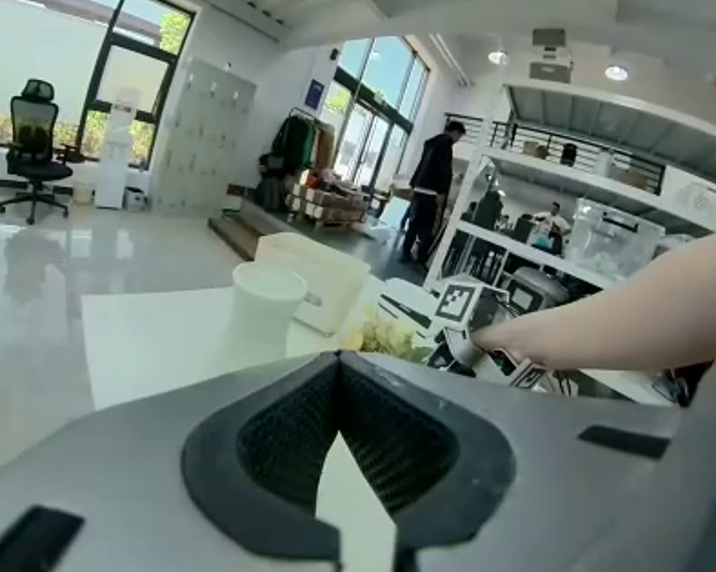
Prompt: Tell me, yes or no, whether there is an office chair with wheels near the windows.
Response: Yes, there is.

Prompt: Give me the depth of pixel column 257, row 55.
Response: 8.7 ft

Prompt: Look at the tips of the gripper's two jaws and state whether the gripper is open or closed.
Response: Closed, tips touching

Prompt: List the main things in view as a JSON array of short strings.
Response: ["gripper jaws", "white table", "white cup-like container", "white box", "yellowish-green leafy item", "person's arm", "device with a black-and-white square marker", "office chair", "water dispenser", "lockers", "clothes rack", "standing person in dark clothes", "white shelving", "clear plastic bin", "windows"]

